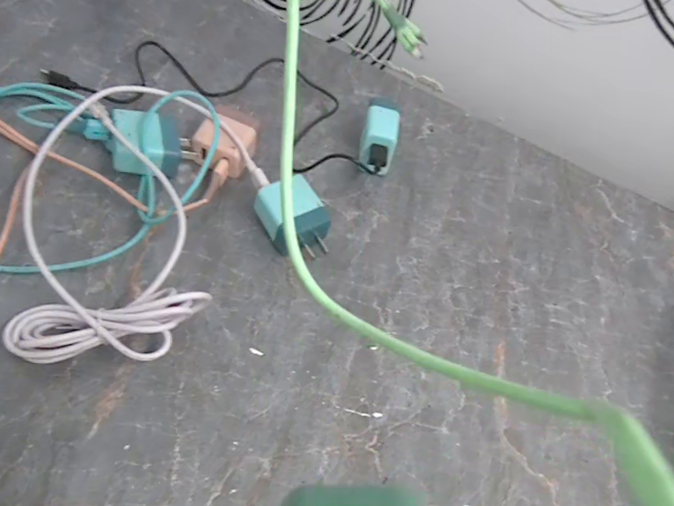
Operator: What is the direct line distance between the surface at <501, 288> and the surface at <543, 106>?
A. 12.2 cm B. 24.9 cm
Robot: B.
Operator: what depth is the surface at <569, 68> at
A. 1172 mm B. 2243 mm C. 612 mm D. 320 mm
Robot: C.
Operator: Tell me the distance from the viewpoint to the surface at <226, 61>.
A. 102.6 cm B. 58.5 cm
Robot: B.
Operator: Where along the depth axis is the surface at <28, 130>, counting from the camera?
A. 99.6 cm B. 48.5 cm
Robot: B.
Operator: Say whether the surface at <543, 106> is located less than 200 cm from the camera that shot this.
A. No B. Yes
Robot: B.
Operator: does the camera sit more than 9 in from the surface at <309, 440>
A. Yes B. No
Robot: A.
